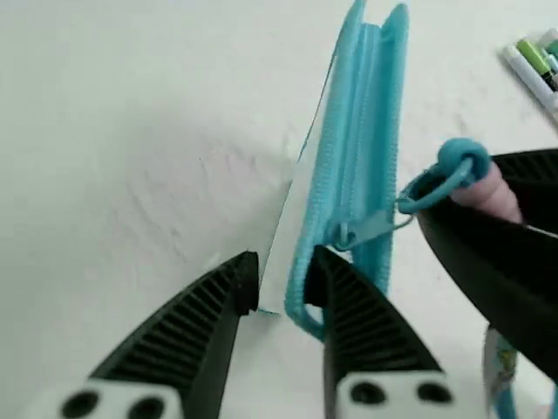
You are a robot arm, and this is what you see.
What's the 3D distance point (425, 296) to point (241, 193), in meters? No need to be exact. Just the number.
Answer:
0.16
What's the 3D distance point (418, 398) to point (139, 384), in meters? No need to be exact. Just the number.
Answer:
0.05
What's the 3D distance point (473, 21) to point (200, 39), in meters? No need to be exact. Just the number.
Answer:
0.22
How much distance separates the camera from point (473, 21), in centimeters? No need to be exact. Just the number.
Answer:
32
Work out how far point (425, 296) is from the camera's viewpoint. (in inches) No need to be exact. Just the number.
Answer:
11
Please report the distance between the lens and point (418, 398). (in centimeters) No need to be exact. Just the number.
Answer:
7
